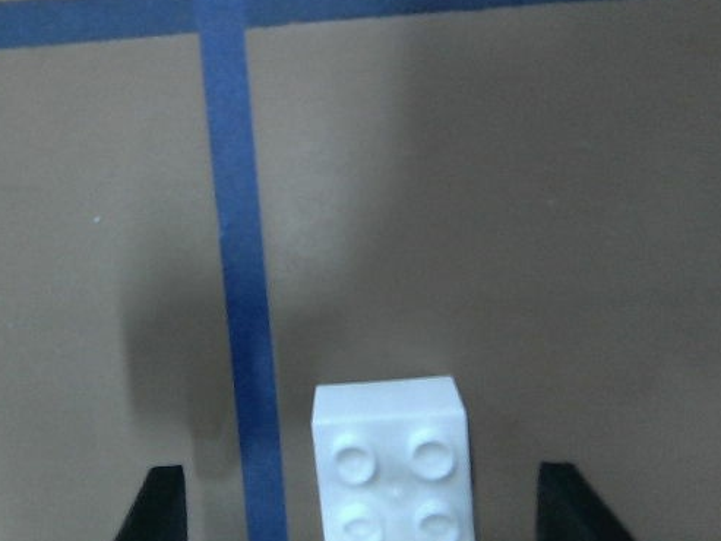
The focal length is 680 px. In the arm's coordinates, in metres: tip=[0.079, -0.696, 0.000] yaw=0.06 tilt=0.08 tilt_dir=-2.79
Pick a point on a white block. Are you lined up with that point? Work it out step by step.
White block: at (389, 439)
Going straight down, the gripper lands at: (366, 481)
Offset right in the image ≈ 0.005 m
Offset up in the image ≈ 0.017 m
Image right, in the arm's axes = (cos(yaw), sin(yaw)) = (cos(0.06), sin(0.06)) = (0.998, 0.060)
Image up, in the arm's axes = (-sin(yaw), cos(yaw)) = (-0.060, 0.998)
Move = offset right · image right + offset up · image up = 0.005 · (0.998, 0.060) + 0.017 · (-0.060, 0.998) = (0.004, 0.017) m
Target = tip + move = (0.079, -0.696) + (0.004, 0.017) = (0.083, -0.679) m
Length of the move = √(0.004² + 0.017²) = 0.017 m
Lined up (within 0.02 m)? 0.017 < 0.02, so yes
